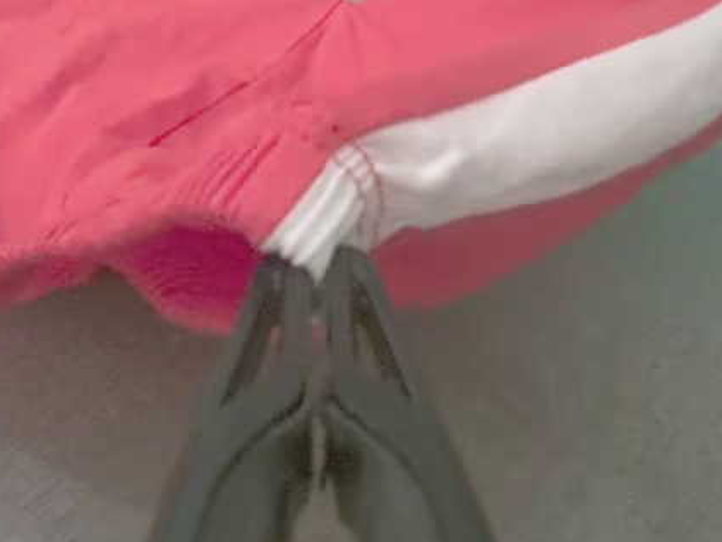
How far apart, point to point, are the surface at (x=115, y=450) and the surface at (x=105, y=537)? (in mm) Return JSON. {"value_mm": 21}
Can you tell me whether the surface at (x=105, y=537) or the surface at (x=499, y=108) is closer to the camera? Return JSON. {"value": "surface at (x=499, y=108)"}
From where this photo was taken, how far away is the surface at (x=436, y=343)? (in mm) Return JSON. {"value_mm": 236}
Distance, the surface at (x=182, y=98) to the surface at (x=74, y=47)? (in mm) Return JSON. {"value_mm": 52}
